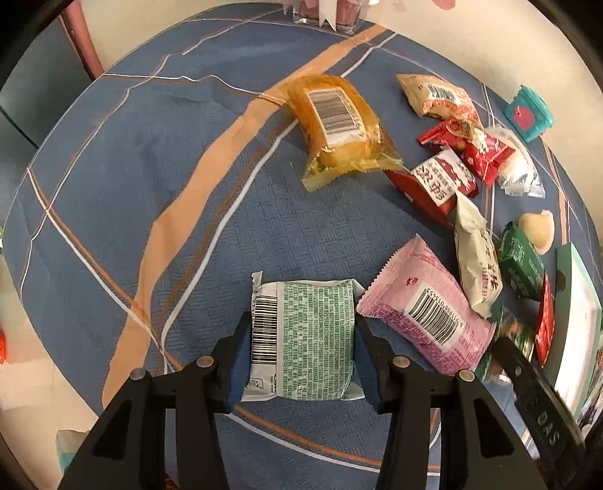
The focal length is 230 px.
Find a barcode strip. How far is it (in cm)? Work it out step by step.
Position in the image: (264, 308)
Opposite edges: (251, 329), (276, 330)
Span in the image = √((276 - 251)² + (330 - 329)²) = 25 px
Physical span ≈ 1.1 cm
Distance = focal length · physical span / span in the image = 230 · 1.1 / 25 = 10.1 cm
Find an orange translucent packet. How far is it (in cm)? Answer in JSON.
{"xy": [346, 138], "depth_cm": 10.8}
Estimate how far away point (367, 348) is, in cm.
8.4
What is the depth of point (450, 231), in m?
0.145
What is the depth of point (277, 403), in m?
0.108
